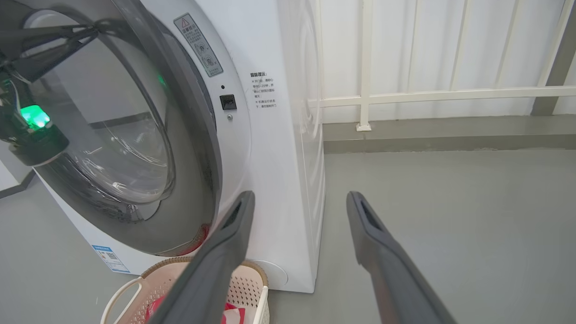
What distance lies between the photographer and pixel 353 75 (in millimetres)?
1251

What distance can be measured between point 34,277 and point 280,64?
1.053m

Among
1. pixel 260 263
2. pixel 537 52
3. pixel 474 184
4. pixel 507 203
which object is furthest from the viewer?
pixel 537 52

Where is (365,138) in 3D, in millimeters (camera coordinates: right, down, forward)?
(385, -119, 1177)

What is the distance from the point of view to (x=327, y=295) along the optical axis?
54.4 cm

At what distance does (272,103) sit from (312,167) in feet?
0.733

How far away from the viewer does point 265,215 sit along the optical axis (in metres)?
0.430

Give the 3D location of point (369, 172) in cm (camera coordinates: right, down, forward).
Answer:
(35.9, 4.6, 102.3)

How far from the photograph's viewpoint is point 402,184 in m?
0.910

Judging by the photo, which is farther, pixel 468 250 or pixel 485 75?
pixel 485 75

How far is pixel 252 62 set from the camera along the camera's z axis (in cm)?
31.0

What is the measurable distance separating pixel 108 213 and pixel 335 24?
3.951ft

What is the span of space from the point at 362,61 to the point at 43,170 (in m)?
1.195

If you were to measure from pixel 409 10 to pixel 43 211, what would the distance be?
1.995m

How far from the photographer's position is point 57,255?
79.8cm

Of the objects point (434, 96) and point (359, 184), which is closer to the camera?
point (359, 184)

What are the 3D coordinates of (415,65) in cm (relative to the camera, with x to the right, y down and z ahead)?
(63.7, -48.6, 118.3)

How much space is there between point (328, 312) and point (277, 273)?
15.0cm

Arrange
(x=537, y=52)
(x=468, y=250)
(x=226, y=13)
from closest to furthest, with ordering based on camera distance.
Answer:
(x=226, y=13) < (x=468, y=250) < (x=537, y=52)

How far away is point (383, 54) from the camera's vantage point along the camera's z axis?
1.202 metres

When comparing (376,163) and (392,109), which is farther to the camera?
(392,109)

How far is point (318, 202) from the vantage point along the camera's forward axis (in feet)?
2.155

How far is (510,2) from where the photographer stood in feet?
3.202
